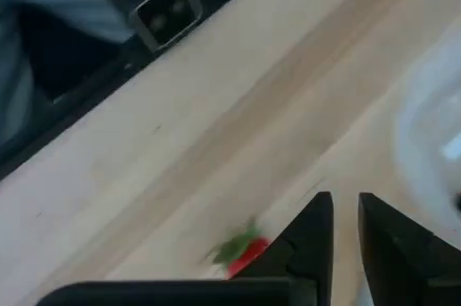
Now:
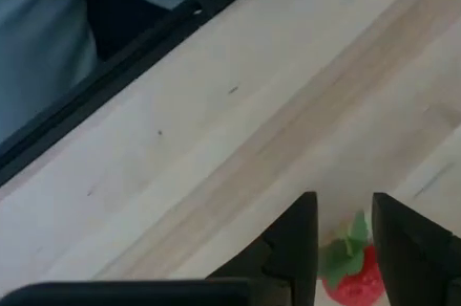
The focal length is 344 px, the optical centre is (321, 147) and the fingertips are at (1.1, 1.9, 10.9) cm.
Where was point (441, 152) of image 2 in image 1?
[316, 169]
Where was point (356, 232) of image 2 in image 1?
[248, 230]
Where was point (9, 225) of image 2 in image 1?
out of view
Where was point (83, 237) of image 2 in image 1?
[29, 254]
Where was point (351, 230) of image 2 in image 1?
[245, 229]
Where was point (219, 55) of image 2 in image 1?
[146, 100]
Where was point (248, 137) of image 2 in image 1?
[168, 165]
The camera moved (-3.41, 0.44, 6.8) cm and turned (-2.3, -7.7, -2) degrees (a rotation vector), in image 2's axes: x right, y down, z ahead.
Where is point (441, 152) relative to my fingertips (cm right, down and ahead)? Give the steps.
Match in image 1: (316, 169)
Lens distortion: small
Without the rotation = (316, 169) rotated by (2.3, 7.7, 2) degrees = (362, 156)
Disparity in x = 362 - 441 = -79 px
Pixels from centre = 362 - 321 = 41 px
Depth = (focal length * move right - pixels from centre * move ahead) / disparity = (344 * (-3.41) - 41 * 6.8) / (-79) = (-1173.04 - 278.8) / (-79) = -1451.84 / (-79) = 18.4 cm
Right of the camera = (x - centre x) * depth / focal length = (441 - 321) * 18.4 / 344 = 6.4 cm
Down from the camera = (y - centre y) * depth / focal length = (152 - 147) * 18.4 / 344 = 0.3 cm
Offset = (right, down, depth) - fingertips = (6.4, 0.3, 18.4) - (1.1, 1.9, 10.9) = (5.3, -1.6, 7.5) cm
Between the fingers? no
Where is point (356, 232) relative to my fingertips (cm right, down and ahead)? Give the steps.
Match in image 1: (248, 230)
Lens distortion: small
Without the rotation = (248, 230) rotated by (2.3, 7.7, 2) degrees = (293, 212)
Disparity in x = 293 - 356 = -63 px
Pixels from centre = 293 - 321 = -28 px
Depth = (focal length * move right - pixels from centre * move ahead) / disparity = (344 * (-3.41) - (-28) * 6.8) / (-63) = (-1173.04 - (-190.4)) / (-63) = -982.64 / (-63) = 15.6 cm
Right of the camera = (x - centre x) * depth / focal length = (356 - 321) * 15.6 / 344 = 1.6 cm
Down from the camera = (y - centre y) * depth / focal length = (232 - 147) * 15.6 / 344 = 3.9 cm
Offset = (right, down, depth) - fingertips = (1.6, 3.9, 15.6) - (1.1, 1.9, 10.9) = (0.5, 2.0, 4.7) cm
Between the fingers? no
